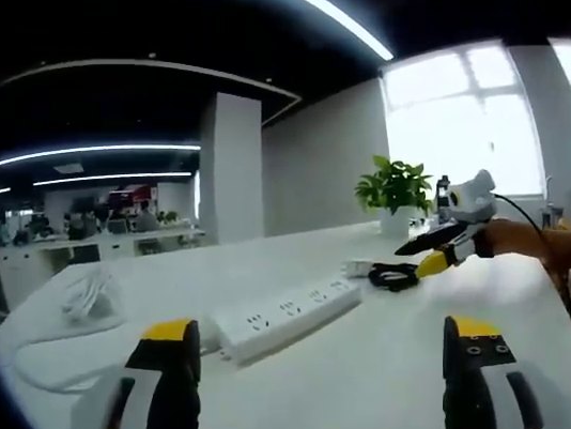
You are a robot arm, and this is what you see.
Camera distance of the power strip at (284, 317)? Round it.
roughly 23 cm
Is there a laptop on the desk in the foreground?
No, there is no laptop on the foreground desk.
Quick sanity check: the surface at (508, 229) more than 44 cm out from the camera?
no
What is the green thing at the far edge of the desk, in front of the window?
A potted plant
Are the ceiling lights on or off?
On
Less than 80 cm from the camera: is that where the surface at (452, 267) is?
yes
